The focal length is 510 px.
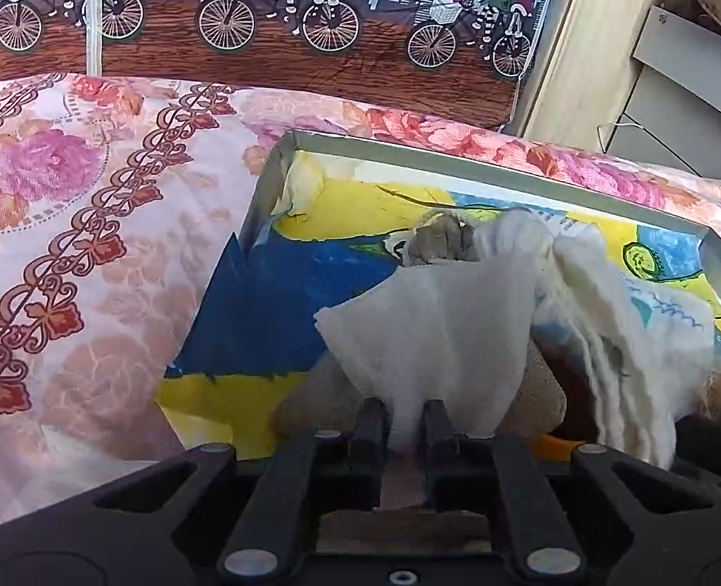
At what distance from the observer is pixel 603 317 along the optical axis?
0.527 ft

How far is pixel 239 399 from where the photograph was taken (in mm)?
182

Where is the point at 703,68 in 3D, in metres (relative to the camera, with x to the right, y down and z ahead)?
(0.619, -0.415, 0.722)

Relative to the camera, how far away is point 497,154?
43.7cm

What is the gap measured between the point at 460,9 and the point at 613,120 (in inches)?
18.10

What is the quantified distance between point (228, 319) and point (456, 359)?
96 mm

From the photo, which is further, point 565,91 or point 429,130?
point 565,91

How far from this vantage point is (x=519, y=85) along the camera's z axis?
3.220 ft

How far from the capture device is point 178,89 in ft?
1.366

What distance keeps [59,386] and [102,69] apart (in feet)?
2.634

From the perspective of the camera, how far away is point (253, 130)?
37.8 cm

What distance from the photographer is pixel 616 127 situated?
1.029 meters

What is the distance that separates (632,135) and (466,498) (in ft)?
3.688

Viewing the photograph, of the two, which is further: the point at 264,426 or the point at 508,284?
the point at 264,426

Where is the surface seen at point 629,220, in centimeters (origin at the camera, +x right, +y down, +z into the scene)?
(21.9, -6.0, 37.9)

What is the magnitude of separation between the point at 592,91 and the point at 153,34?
89.8 cm

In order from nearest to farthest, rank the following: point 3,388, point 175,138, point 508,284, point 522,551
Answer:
point 522,551, point 508,284, point 3,388, point 175,138

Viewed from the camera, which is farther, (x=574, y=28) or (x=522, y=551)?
(x=574, y=28)

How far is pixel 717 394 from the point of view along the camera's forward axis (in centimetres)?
18.7

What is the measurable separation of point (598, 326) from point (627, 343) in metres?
0.012

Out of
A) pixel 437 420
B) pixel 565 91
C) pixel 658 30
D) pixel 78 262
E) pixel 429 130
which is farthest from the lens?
pixel 565 91

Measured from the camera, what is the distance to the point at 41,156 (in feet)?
0.996

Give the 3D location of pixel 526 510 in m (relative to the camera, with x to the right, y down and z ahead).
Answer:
(0.025, 0.033, 0.071)
